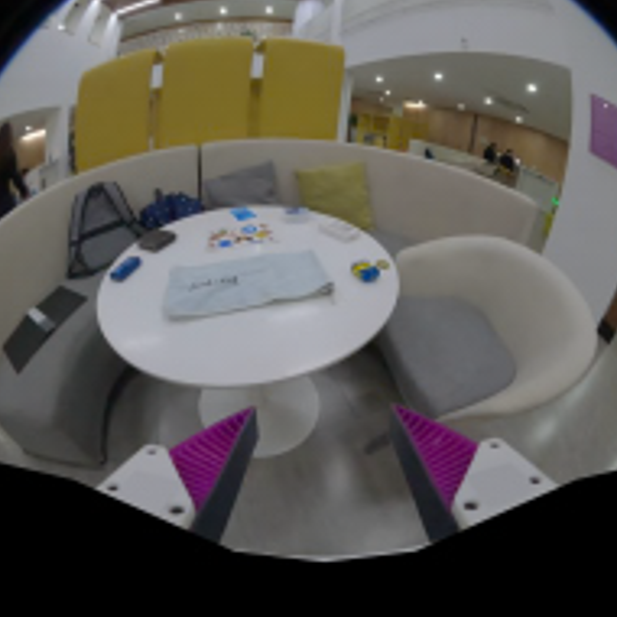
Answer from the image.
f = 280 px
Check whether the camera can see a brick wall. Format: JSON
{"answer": false}

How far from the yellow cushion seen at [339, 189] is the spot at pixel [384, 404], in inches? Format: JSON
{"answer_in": 45.1}

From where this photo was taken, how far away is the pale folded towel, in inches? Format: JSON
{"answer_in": 23.3}

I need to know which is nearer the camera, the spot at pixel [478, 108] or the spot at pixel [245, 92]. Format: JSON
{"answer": "spot at pixel [245, 92]"}

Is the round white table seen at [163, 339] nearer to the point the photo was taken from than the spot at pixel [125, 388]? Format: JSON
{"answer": true}

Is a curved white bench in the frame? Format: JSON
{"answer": true}

